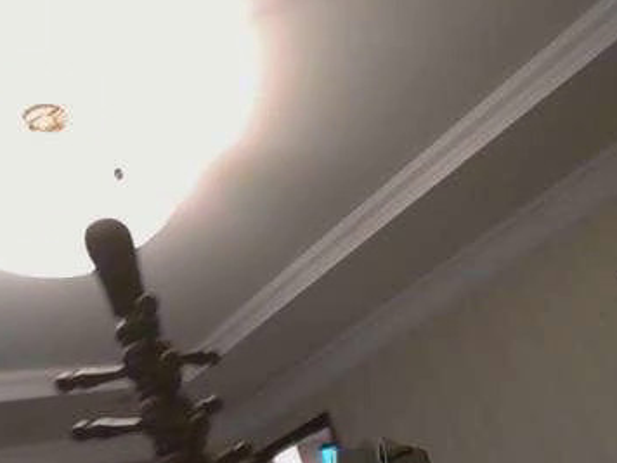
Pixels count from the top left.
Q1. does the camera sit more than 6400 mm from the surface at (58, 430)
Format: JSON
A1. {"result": false}

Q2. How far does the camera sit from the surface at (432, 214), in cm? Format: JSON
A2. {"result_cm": 348.9}

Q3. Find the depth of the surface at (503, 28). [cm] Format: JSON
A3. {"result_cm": 257.7}

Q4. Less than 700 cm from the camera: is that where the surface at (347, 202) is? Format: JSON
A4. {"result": true}

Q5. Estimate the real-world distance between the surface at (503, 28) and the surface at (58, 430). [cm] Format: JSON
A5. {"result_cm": 354.9}

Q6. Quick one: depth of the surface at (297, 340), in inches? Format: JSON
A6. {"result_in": 179.4}

